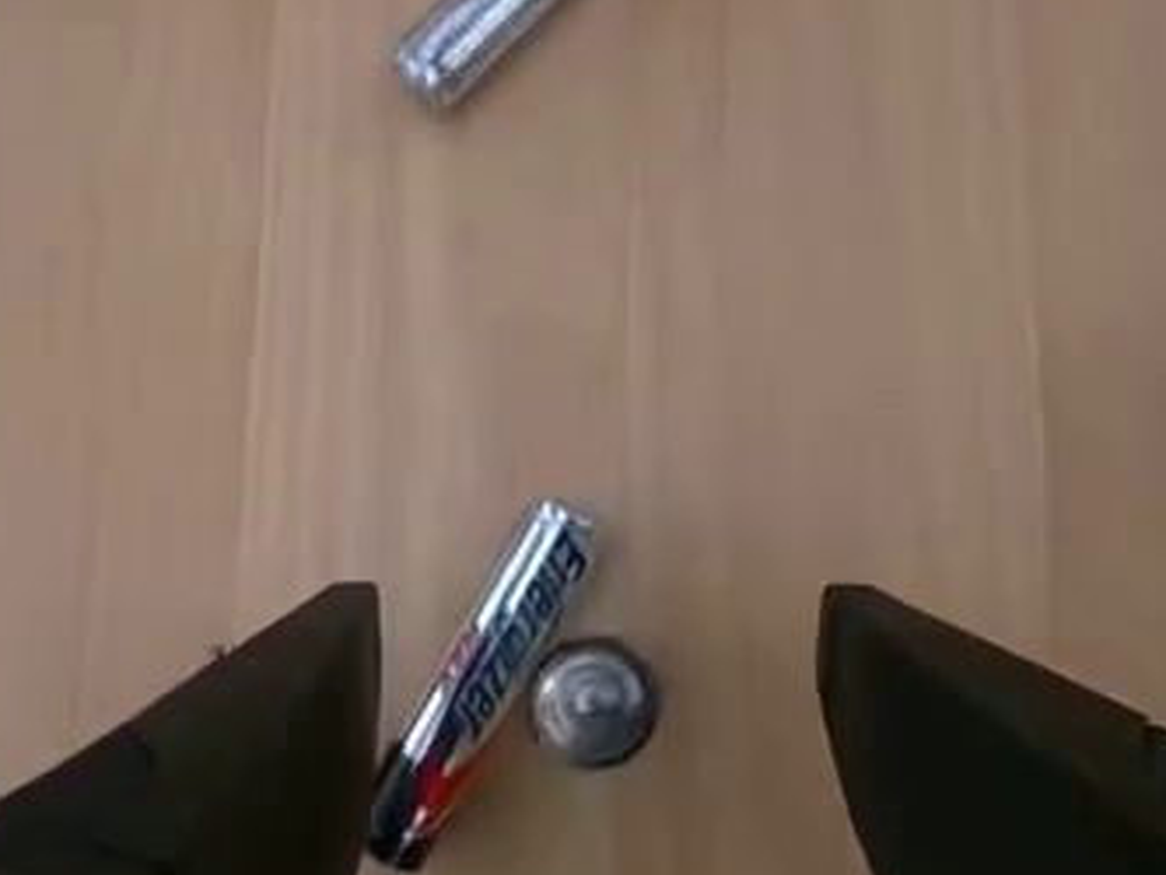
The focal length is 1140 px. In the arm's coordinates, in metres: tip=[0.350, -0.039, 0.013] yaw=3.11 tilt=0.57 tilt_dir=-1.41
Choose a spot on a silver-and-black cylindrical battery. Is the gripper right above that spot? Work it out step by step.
Silver-and-black cylindrical battery: at (593, 684)
Spot straight below the gripper: (631, 641)
Gap right in the image: about -0.004 m
Gap up in the image: about -0.005 m
Image right, in the arm's axes = (cos(yaw), sin(yaw)) = (cos(3.11), sin(3.11)) = (-1.000, 0.032)
Image up, in the arm's axes = (-sin(yaw), cos(yaw)) = (-0.032, -1.000)
Move = gap right * image right + gap up * image up = -0.004 * (-1.000, 0.032) + (-0.005) * (-0.032, -1.000) = (0.004, 0.005) m
Target = tip + move = (0.350, -0.039) + (0.004, 0.005) = (0.354, -0.034) m
Distance to move = sqrt(0.004^2 + 0.005^2) = 0.006 m
Lined up (within 0.02 m)? 0.006 < 0.02, so yes
